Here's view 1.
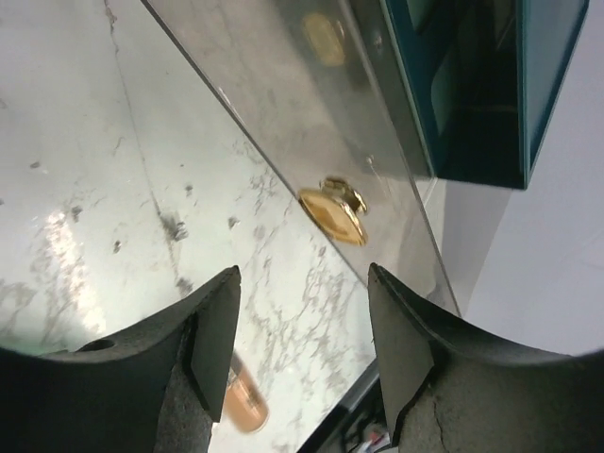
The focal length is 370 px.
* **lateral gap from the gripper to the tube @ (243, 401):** 47 millimeters to the left
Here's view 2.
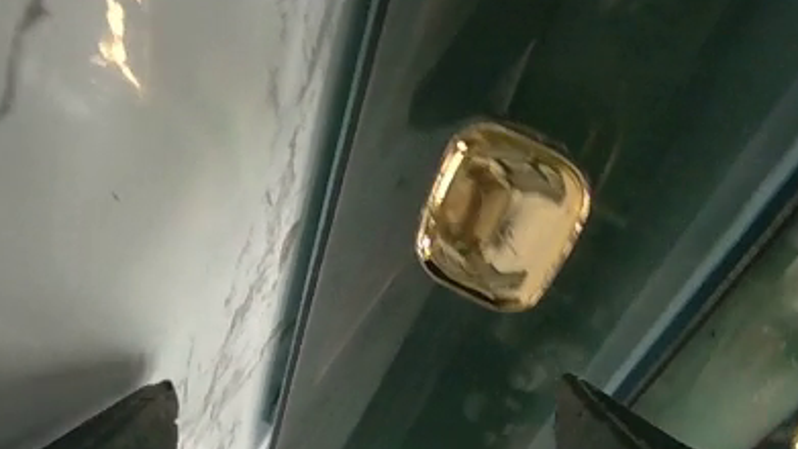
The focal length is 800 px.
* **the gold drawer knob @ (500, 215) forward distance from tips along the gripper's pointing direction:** 27 millimeters
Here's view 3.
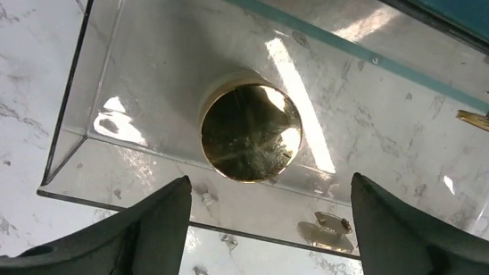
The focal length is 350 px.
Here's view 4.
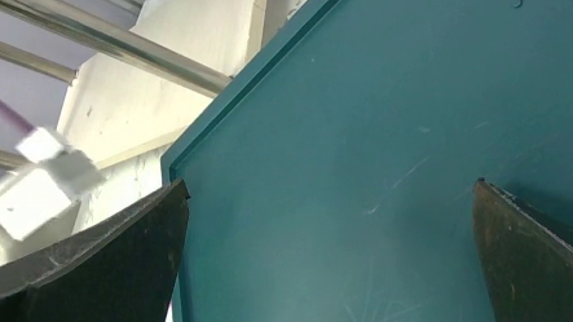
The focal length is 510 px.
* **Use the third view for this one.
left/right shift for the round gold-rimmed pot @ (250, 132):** 11 millimeters to the left
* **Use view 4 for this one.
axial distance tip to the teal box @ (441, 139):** 28 millimeters
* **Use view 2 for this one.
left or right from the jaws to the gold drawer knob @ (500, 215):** right
